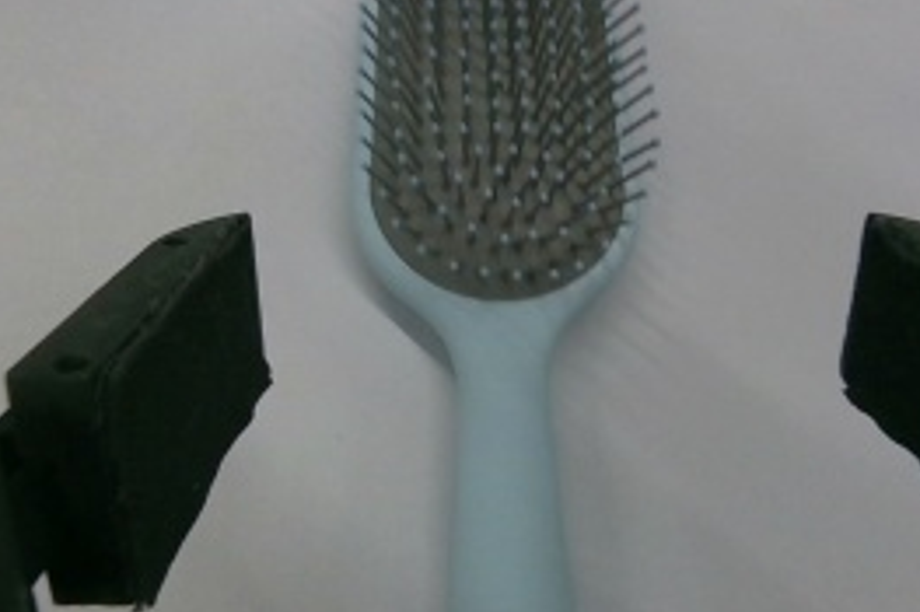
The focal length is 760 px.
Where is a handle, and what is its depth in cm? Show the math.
Pixel: (508, 554)
Opposite edges: (456, 477), (557, 477)
Apparent size = 557 - 456 = 101 px
Real size ≈ 2.2 cm
Distance from the camera = focal length × real size / apparent size = 760 × 2.2 / 101 = 16.6 cm
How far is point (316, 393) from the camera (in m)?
0.18
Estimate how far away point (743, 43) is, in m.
0.23
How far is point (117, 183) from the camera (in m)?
0.20
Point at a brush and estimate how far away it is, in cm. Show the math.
Pixel: (505, 110)
Opposite edges: (361, 245), (620, 259)
Apparent size = √((620 - 361)² + (259 - 245)²) = 259 px
Real size ≈ 6.1 cm
Distance from the camera = focal length × real size / apparent size = 760 × 6.1 / 259 = 17.9 cm
